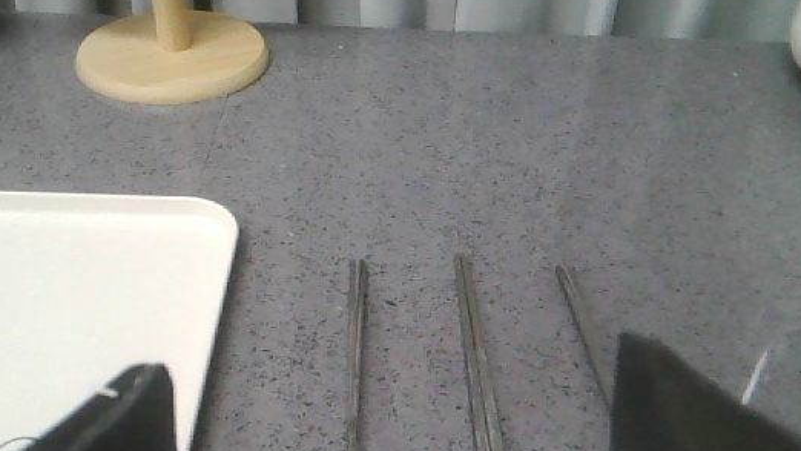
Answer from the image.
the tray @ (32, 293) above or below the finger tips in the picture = above
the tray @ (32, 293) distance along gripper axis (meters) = 0.255
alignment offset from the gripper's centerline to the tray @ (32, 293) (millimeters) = 188 left, then 110 down
